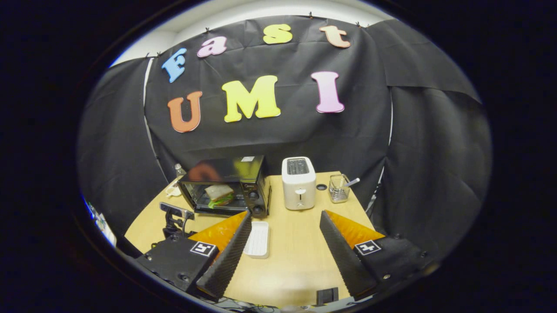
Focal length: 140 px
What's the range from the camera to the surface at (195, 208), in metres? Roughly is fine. 0.49 metres.
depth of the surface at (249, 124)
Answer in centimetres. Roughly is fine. It's about 79 centimetres away.
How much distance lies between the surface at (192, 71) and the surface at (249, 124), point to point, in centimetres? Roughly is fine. Estimated: 68 centimetres.
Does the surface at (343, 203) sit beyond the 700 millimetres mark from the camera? No.
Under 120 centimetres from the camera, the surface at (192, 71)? Yes.
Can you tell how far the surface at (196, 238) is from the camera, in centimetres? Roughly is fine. Roughly 8 centimetres from the viewpoint.
